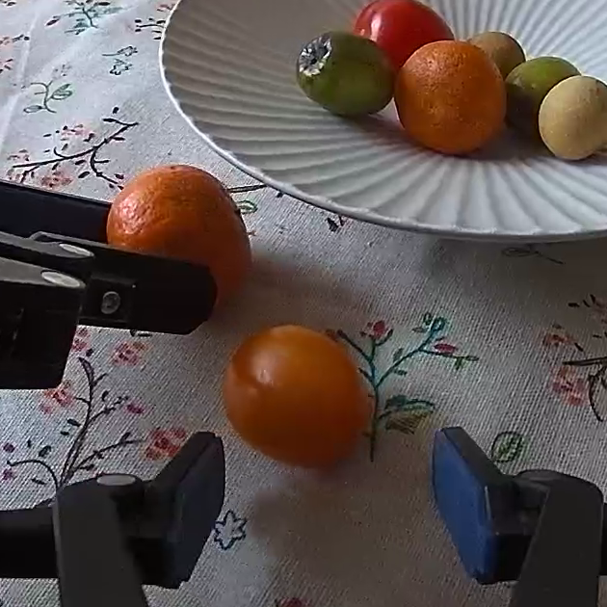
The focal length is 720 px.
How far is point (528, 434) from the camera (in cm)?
17.0
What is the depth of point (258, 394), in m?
0.14
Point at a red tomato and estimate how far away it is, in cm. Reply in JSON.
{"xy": [400, 24], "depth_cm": 23.7}
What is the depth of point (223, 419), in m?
0.18
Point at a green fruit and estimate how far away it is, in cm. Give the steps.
Location: (341, 67)
Edges: (297, 74), (393, 74)
Size in pixels = 393 − 297 = 96 px
Real size ≈ 3.0 cm
Depth = focal length × real size ÷ size in pixels = 720 × 3.0 ÷ 96 = 22.5 cm
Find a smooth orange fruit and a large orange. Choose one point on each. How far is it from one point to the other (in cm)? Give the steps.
Smooth orange fruit: pixel (293, 389), depth ≈ 13.8 cm
Large orange: pixel (170, 211), depth ≈ 18.0 cm
Gap in the image plane ≈ 5.1 cm
Depth gap = 18.0 − 13.8 = 4.2 cm
Straight-line distance = √(gap in the image plane² + depth gap²) = √(5.1² + 4.2²) = 6.6 cm
